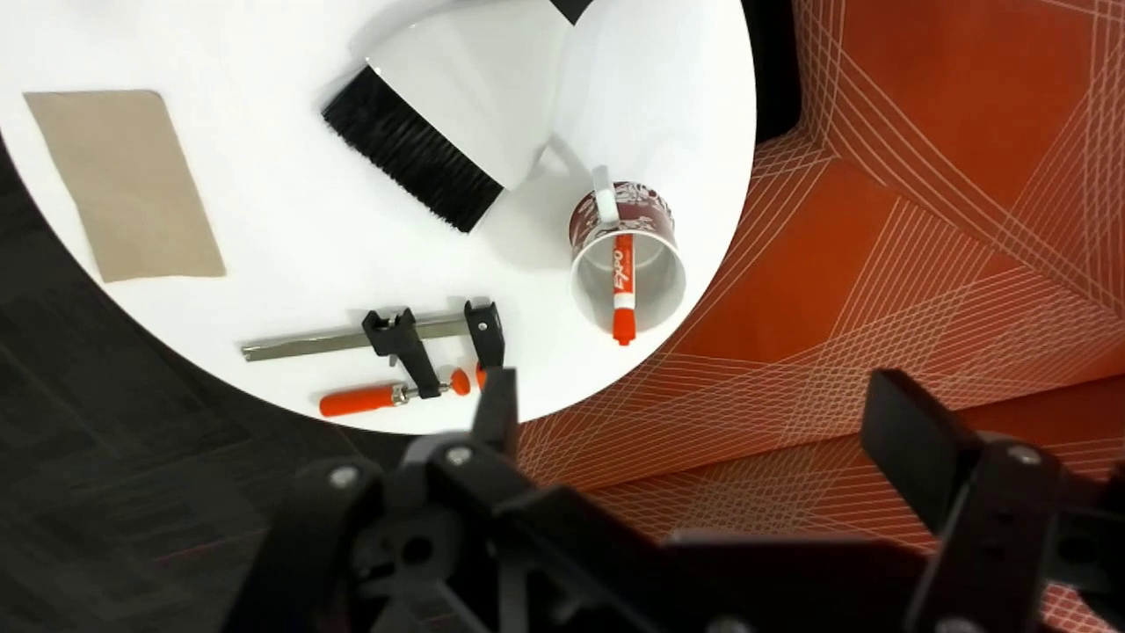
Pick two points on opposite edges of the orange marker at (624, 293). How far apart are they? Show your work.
Physical size ≈ 7.7 cm
Edge pixels: (624, 235), (624, 345)
Size in the image = 345 - 235 = 110 px
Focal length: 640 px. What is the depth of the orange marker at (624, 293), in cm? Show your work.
Depth = focal length · physical size / size in the image = 640 · 7.7 / 110 = 44.8 cm
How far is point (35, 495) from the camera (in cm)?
180.6
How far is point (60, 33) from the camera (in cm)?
46.3
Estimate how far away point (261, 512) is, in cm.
185.5
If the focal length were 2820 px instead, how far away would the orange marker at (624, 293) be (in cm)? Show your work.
Depth = focal length · physical size / size in the image = 2820 · 7.7 / 110 = 197.4 cm
